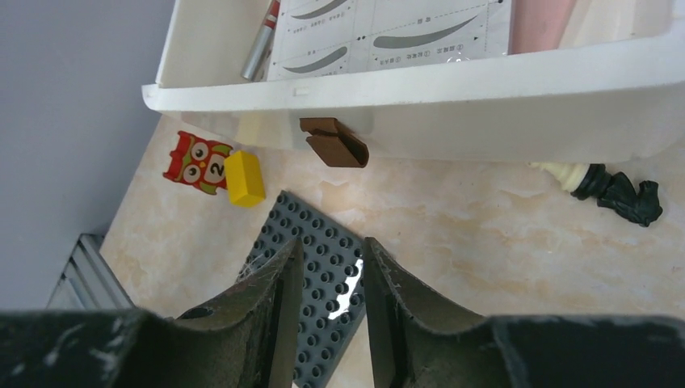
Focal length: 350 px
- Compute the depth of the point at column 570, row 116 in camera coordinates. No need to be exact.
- 11 centimetres
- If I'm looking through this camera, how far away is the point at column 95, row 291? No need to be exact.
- 48 centimetres
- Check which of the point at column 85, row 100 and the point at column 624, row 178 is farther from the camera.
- The point at column 85, row 100
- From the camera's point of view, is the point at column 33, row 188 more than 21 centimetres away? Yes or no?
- Yes
